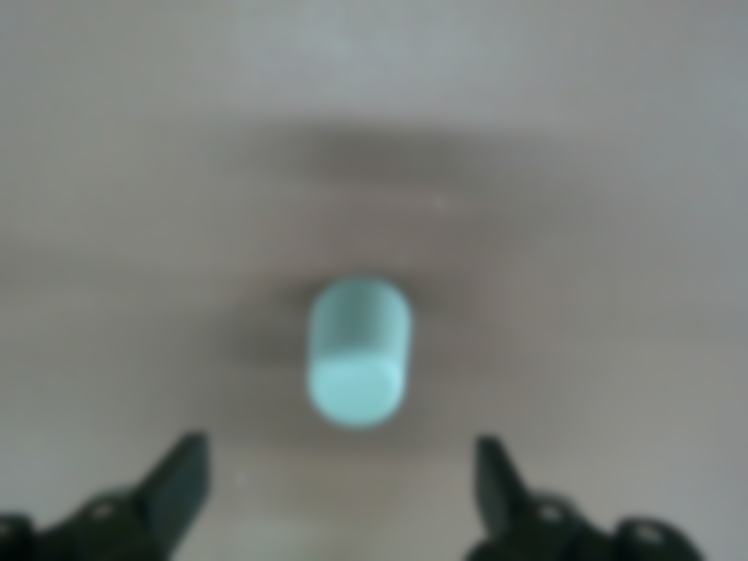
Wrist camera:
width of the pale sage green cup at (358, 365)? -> Probably around 6.2 centimeters.
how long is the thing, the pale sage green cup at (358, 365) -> Estimated 10.6 centimeters.
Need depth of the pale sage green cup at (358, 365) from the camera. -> Roughly 24.9 centimeters.
